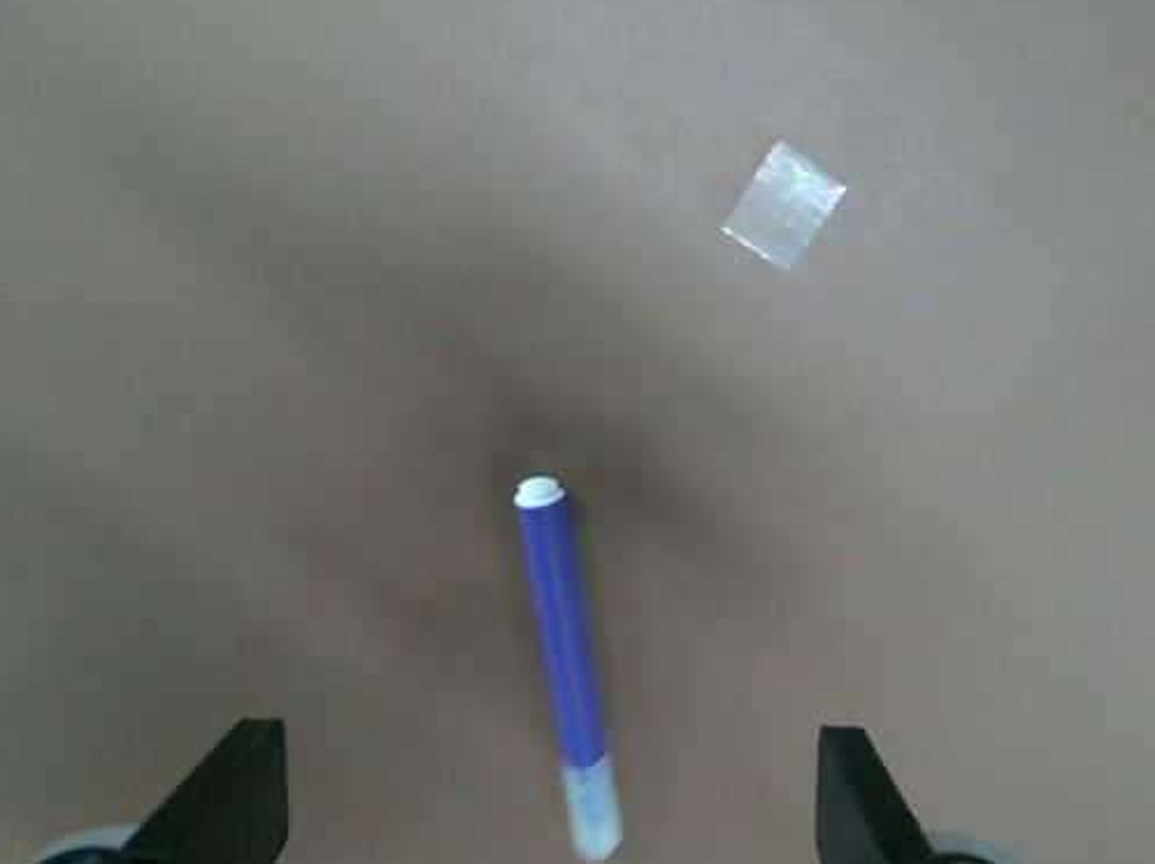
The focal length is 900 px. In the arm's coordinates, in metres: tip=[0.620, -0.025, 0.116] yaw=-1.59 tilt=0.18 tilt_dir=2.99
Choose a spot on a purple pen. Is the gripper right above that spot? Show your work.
Purple pen: pixel (544, 521)
Where the gripper would land: (587, 498)
Error right in the picture ≈ -0.013 m
Error up in the picture ≈ -0.003 m
Picture right, in the arm's axes = (cos(yaw), sin(yaw)) = (cos(-1.59), sin(-1.59)) = (-0.019, -1.000)
Picture up, in the arm's axes = (-sin(yaw), cos(yaw)) = (1.000, -0.019)
Move = error right * picture right + error up * picture up = -0.013 * (-0.019, -1.000) + (-0.003) * (1.000, -0.019) = (-0.003, 0.013) m
New position = tip + move = (0.620, -0.025) + (-0.003, 0.013) = (0.617, -0.012) m
Length of the move = sqrt((-0.003)^2 + 0.013^2) = 0.013 m
Lined up (within 0.02 m)? 0.013 < 0.02, so yes
